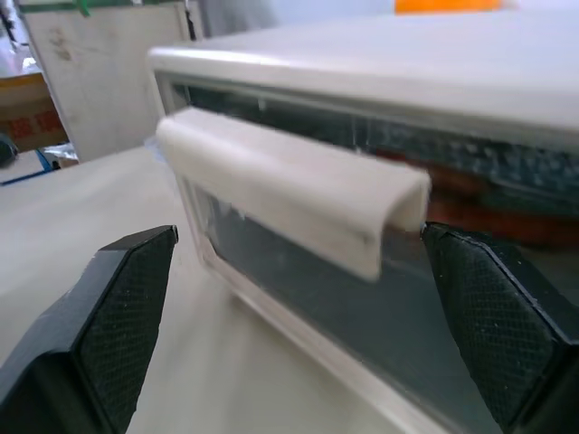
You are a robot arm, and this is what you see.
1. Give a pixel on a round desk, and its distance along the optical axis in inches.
not in view
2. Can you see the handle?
yep
